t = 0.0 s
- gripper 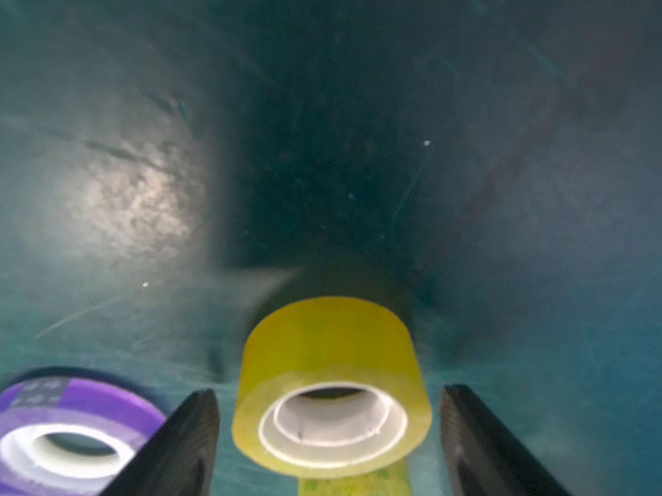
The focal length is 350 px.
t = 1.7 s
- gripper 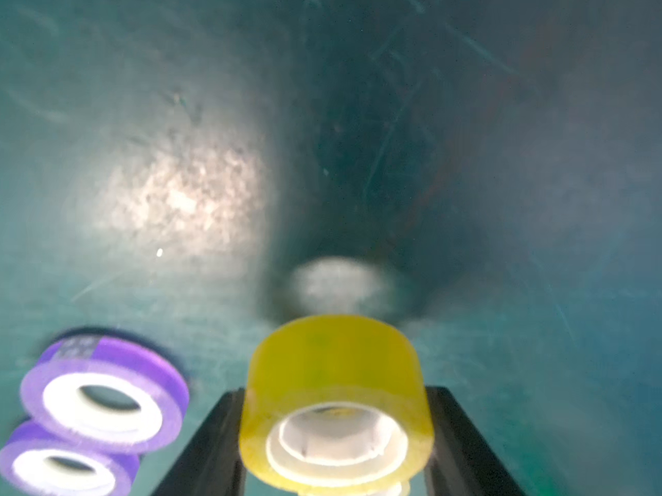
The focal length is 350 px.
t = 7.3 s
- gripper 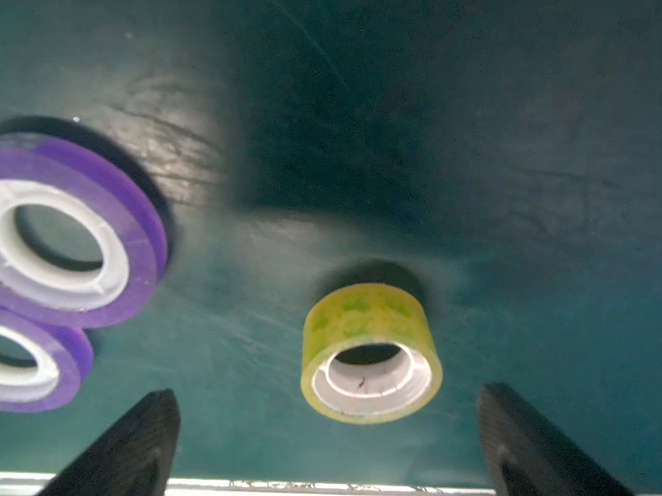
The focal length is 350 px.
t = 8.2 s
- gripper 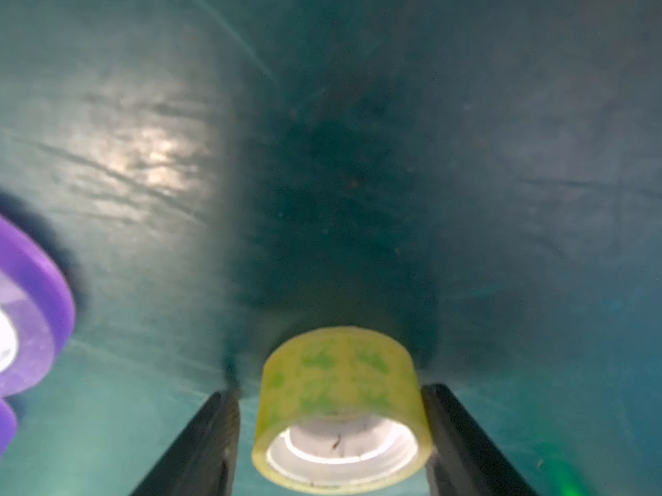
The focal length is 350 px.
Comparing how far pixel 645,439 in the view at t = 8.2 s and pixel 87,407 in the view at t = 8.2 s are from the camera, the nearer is pixel 87,407 in the view at t = 8.2 s.
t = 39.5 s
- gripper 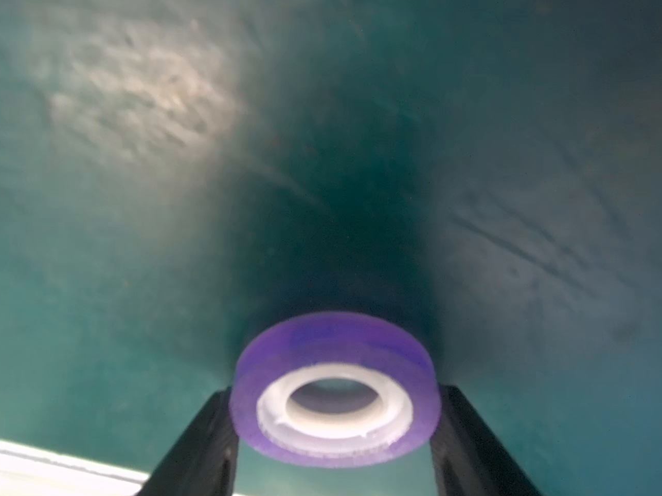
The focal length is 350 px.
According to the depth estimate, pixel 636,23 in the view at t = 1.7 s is 2.7 inches from the camera.
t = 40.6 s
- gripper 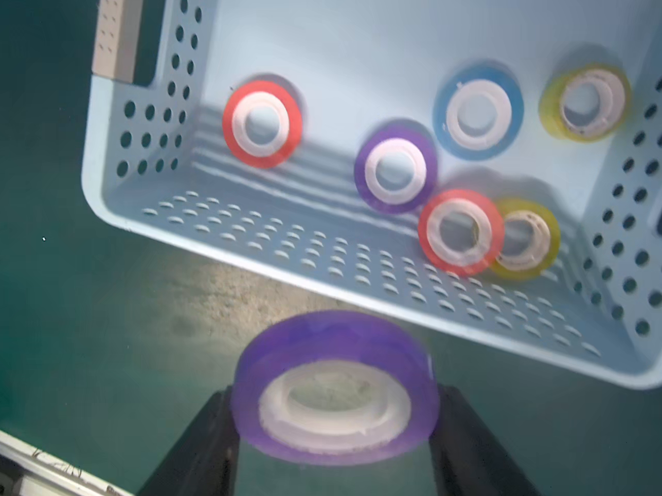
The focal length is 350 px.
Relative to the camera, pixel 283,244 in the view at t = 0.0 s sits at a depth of 3.1 inches.
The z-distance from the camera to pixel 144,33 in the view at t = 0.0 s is 2.1 inches.
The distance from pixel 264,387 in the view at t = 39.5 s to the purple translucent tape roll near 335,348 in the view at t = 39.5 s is 0.8 inches.
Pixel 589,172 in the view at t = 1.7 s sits 3.4 inches from the camera.
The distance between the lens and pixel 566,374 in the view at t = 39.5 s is 4.0 inches.
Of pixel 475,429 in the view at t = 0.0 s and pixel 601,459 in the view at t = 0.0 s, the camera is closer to pixel 475,429 in the view at t = 0.0 s.
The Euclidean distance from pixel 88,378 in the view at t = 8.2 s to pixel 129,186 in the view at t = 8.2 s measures 2.4 inches.
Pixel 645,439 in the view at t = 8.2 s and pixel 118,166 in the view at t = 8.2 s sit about 7.1 inches from each other.
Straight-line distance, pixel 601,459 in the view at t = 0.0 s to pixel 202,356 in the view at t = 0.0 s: 6.3 inches.
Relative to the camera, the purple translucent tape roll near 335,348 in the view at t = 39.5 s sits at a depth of 2.9 inches.
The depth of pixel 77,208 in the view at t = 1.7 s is 3.5 inches.
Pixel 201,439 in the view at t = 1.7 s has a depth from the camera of 3.0 inches.
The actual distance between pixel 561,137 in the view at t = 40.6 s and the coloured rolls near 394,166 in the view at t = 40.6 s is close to 4.1 inches.
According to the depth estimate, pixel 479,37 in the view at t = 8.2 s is 2.0 inches from the camera.
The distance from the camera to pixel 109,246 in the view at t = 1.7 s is 3.7 inches.
